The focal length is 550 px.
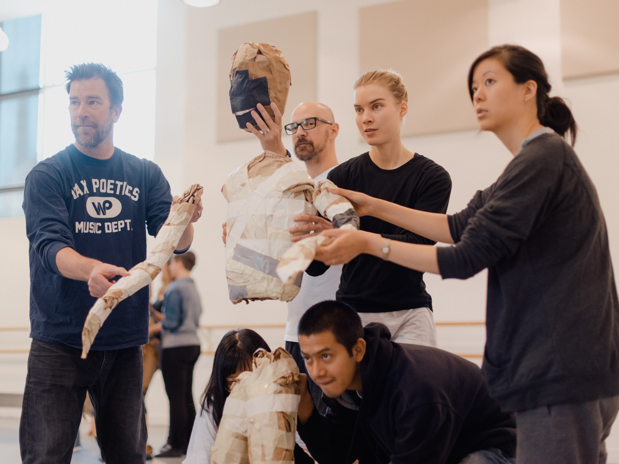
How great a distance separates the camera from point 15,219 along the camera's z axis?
6.92m

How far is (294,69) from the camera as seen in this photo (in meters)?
5.26

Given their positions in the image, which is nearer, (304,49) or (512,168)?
(512,168)

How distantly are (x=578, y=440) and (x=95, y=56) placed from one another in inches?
280

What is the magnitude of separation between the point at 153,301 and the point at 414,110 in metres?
3.26

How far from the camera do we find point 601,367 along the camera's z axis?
1.26 meters

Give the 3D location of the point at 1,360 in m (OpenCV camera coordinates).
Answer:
(-3.74, 1.57, 6.75)

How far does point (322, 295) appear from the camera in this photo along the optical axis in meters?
2.37

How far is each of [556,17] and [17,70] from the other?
21.8 ft

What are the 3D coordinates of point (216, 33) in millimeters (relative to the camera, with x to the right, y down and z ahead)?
(-956, -2056, 5706)

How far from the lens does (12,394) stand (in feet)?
21.8

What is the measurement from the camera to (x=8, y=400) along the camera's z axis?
6.67 metres

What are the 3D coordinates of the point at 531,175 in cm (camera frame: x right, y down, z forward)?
(53, -14, 132)

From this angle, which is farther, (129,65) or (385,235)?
(129,65)

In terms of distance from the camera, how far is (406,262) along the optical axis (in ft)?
4.77

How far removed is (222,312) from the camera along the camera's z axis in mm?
5580

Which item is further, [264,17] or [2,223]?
[2,223]

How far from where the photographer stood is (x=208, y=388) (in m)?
2.21

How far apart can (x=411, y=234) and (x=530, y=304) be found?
23.9 inches

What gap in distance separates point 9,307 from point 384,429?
634 centimetres

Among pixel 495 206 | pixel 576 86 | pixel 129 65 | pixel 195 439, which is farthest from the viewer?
pixel 129 65

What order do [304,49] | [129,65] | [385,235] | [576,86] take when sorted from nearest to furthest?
1. [385,235]
2. [576,86]
3. [304,49]
4. [129,65]

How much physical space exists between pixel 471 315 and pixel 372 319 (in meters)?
2.77
